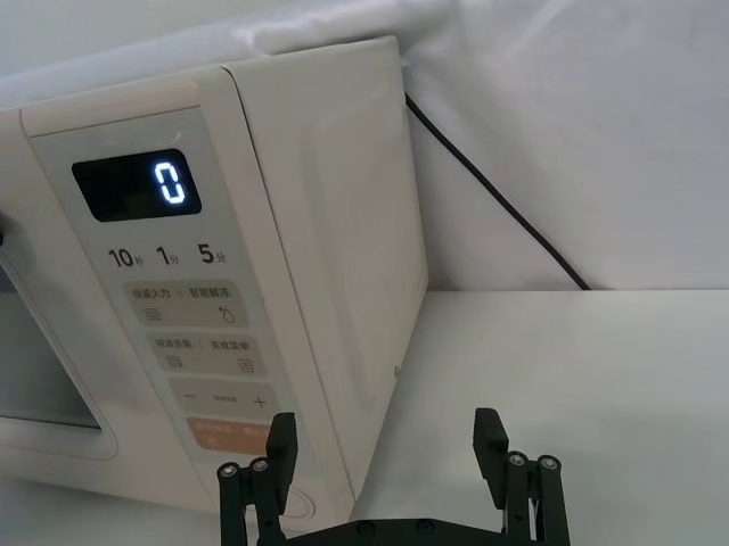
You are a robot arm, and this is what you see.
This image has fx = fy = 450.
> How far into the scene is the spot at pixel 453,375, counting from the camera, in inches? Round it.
15 inches
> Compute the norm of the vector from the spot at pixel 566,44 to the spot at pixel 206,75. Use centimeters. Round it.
30 centimeters
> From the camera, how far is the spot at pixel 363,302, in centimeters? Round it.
28 centimeters
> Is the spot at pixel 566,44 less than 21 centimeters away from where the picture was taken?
no
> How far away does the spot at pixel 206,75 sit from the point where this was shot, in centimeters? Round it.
15 centimeters
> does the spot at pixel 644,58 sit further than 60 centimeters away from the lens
no
